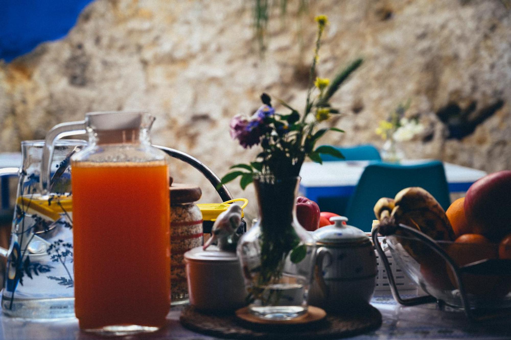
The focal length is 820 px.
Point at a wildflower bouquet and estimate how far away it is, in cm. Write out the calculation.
Pixel: (277, 191)
Edges: (264, 313), (315, 17)
Size in pixels = sqrt((315 - 264)^2 + (313 - 17)^2) = 300 px
Physical size ≈ 33.7 cm
Distance from the camera = focal length * physical size / size in pixels = 820 * 33.7 / 300 = 92.1 cm
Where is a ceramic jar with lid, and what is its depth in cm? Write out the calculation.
Pixel: (183, 235)
Edges: (178, 304), (186, 184)
Size in pixels = sqrt((186 - 178)^2 + (304 - 184)^2) = 120 px
Physical size ≈ 15.0 cm
Distance from the camera = focal length * physical size / size in pixels = 820 * 15.0 / 120 = 102.5 cm
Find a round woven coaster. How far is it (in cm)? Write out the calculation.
Pixel: (280, 332)
Edges: (182, 325), (380, 325)
Size in pixels = 380 - 182 = 198 px
Physical size ≈ 22.1 cm
Distance from the camera = focal length * physical size / size in pixels = 820 * 22.1 / 198 = 91.5 cm
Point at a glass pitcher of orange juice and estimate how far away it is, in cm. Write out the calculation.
Pixel: (119, 223)
Edges: (112, 113), (125, 333)
Size in pixels = sqrt((125 - 112)^2 + (333 - 113)^2) = 220 px
Physical size ≈ 24.8 cm
Distance from the camera = focal length * physical size / size in pixels = 820 * 24.8 / 220 = 92.4 cm
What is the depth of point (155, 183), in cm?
92.8
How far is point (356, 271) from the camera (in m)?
0.964
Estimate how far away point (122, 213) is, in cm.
91.4
